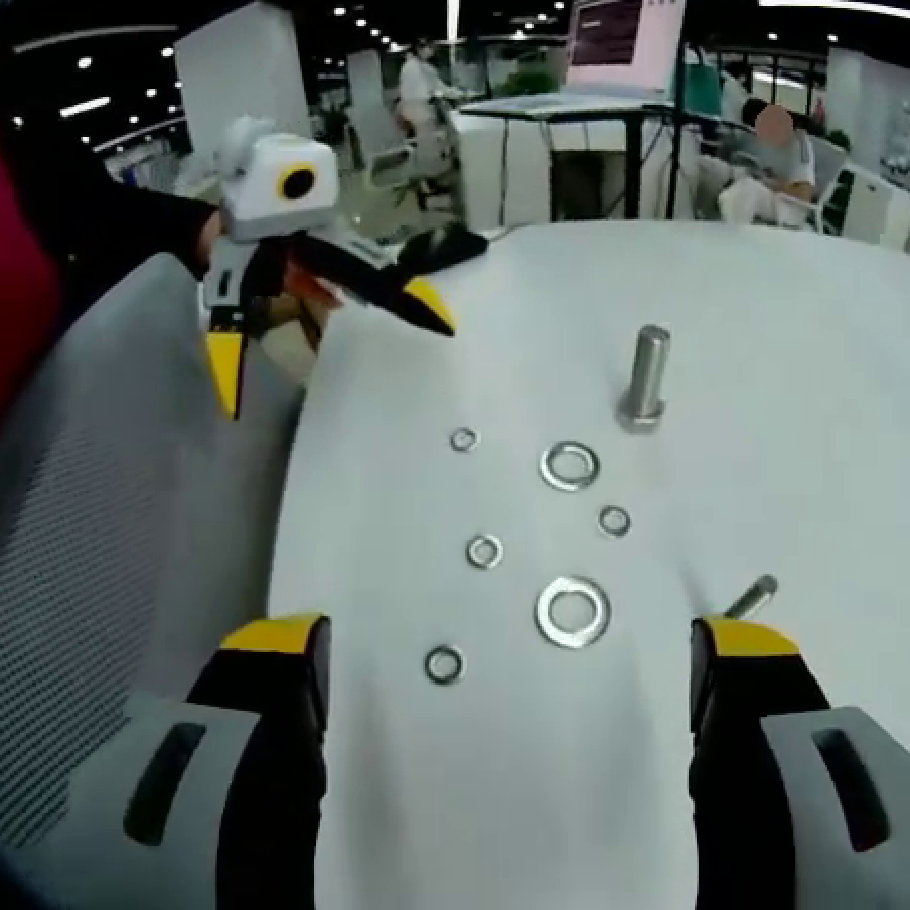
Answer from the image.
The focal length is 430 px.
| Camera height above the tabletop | 0.197 meters |
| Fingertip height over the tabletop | 0.063 meters |
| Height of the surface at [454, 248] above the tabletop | 0.019 meters |
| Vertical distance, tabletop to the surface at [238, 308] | 0.105 meters |
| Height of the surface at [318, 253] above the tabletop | 0.103 meters |
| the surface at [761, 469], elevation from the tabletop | 0.000 meters |
